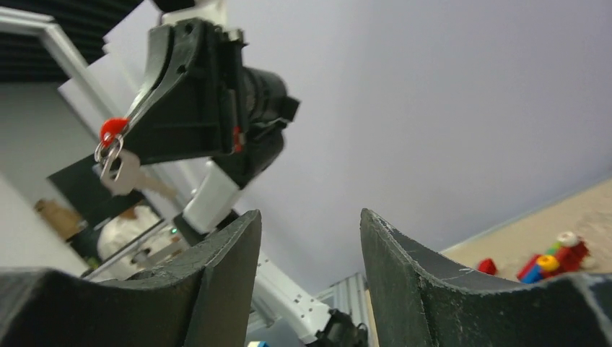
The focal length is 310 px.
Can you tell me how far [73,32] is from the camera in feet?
9.318

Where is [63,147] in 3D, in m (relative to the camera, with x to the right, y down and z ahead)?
(-2.407, -0.290, 2.997)

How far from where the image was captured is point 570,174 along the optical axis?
0.743 meters

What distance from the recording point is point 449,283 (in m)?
0.067

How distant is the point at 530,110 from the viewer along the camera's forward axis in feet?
2.324

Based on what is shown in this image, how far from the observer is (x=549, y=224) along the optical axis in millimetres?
671

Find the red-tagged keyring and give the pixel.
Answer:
(112, 133)

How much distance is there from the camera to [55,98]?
3206 millimetres

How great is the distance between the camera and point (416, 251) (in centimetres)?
9.4

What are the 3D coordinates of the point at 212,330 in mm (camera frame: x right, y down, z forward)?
(-26, 39, 80)

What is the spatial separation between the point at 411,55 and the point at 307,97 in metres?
0.254

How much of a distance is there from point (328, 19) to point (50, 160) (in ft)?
10.530

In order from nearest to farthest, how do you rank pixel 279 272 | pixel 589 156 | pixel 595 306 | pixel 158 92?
pixel 595 306 → pixel 158 92 → pixel 279 272 → pixel 589 156

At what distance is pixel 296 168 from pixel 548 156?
0.603 m

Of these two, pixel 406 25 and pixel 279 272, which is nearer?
pixel 279 272

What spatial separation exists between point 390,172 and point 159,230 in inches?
35.12

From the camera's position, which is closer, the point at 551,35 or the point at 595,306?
the point at 595,306

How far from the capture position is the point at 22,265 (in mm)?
2165
